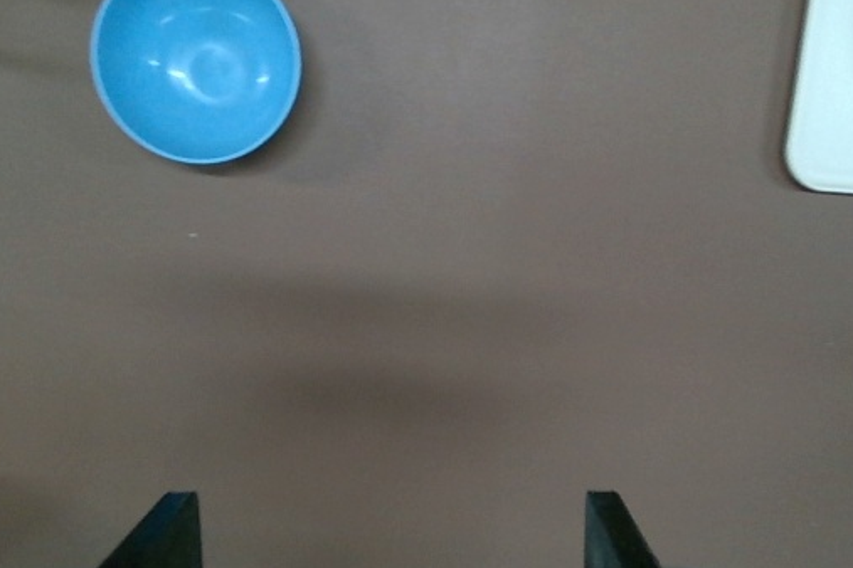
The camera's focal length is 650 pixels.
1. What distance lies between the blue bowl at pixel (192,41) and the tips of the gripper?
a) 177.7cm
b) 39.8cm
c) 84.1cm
b) 39.8cm
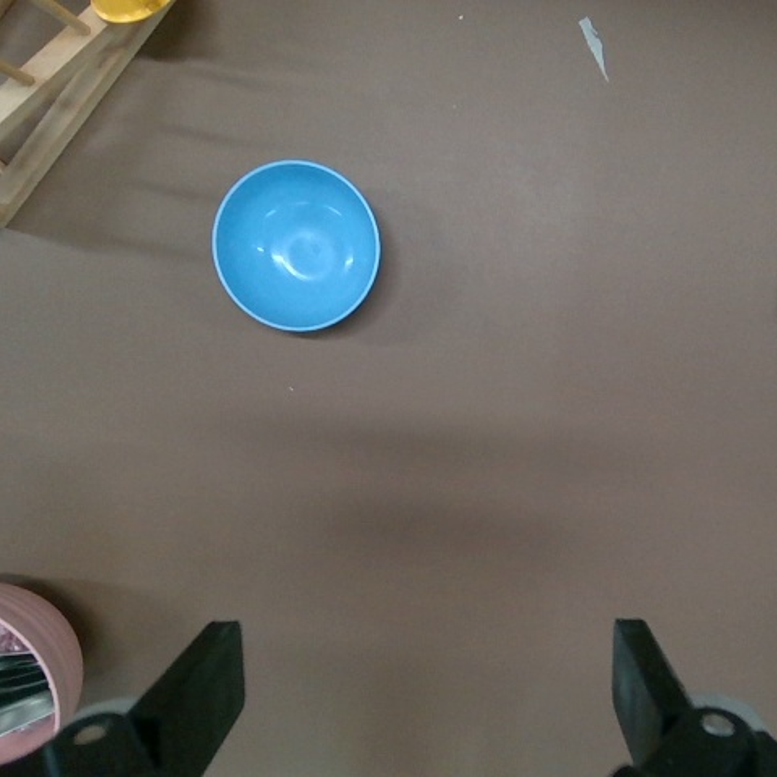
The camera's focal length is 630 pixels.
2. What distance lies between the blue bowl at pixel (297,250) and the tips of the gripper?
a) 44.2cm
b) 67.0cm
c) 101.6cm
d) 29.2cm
a) 44.2cm
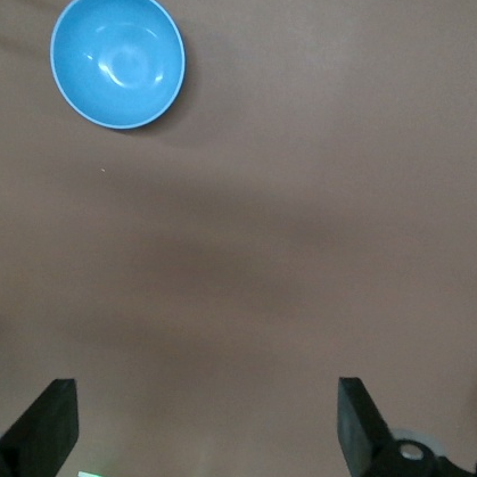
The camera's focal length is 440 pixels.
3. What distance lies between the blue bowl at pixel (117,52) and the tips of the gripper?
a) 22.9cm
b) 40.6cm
b) 40.6cm
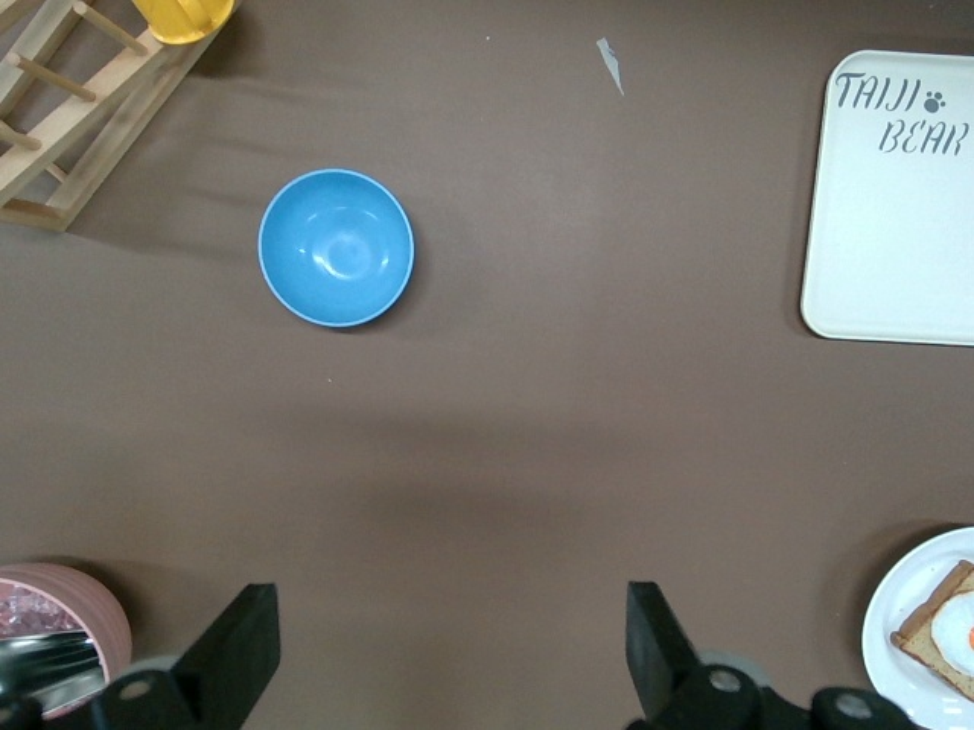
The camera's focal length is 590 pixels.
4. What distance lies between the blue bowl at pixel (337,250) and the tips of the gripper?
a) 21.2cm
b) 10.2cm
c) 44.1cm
c) 44.1cm
